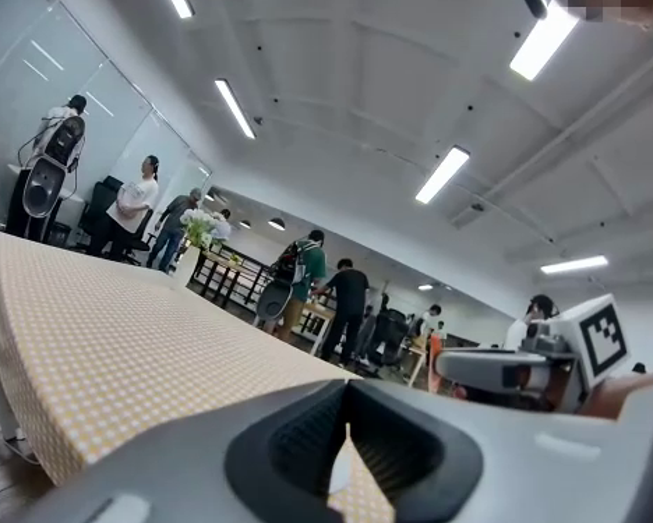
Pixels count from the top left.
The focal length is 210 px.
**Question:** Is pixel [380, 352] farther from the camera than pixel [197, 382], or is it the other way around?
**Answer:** Pixel [380, 352]

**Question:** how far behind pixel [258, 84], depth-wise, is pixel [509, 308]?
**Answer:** 0.76 meters

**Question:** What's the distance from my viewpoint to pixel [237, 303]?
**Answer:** 3.90 meters

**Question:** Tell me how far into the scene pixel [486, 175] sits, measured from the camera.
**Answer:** 2.64 meters

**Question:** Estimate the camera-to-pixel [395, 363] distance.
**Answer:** 2.61 meters

